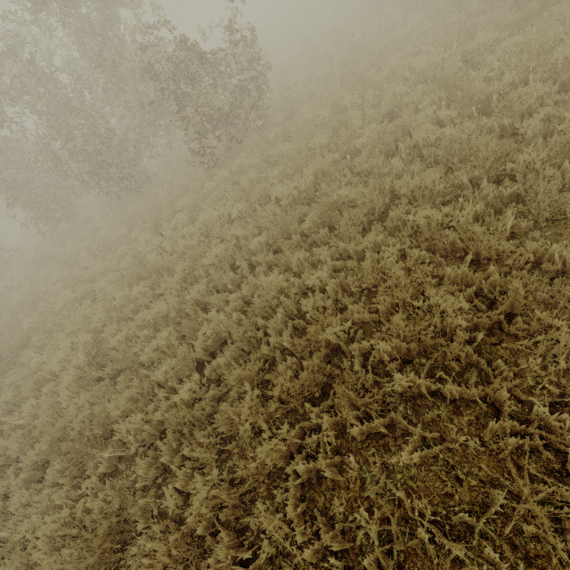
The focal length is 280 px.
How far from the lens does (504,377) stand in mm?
2904

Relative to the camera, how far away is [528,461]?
2.69 m

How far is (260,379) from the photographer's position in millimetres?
4332

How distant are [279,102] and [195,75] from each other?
331cm

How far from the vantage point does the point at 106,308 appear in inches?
301

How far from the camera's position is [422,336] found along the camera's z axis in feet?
11.4

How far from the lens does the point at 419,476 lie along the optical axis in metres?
2.98

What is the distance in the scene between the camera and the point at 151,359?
217 inches

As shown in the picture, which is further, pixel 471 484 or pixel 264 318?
pixel 264 318

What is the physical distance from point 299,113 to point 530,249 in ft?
27.7

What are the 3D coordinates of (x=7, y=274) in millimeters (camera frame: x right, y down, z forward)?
(-13294, -491, 13656)

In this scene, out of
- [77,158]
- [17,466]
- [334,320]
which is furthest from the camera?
[77,158]

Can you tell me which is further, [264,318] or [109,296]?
[109,296]

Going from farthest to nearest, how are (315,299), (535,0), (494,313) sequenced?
(535,0) → (315,299) → (494,313)

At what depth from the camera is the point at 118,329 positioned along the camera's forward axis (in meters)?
7.01

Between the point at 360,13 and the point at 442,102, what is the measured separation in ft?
36.2

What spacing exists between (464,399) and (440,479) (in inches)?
34.4

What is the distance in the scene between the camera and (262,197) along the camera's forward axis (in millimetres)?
7449

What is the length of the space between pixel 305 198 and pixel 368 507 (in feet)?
19.3

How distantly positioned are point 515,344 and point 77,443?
6580mm

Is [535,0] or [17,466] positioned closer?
[17,466]

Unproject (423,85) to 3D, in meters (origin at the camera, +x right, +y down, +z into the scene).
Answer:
(3.33, -4.79, 6.86)

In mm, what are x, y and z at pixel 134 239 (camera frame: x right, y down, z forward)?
(-5171, -1580, 9820)
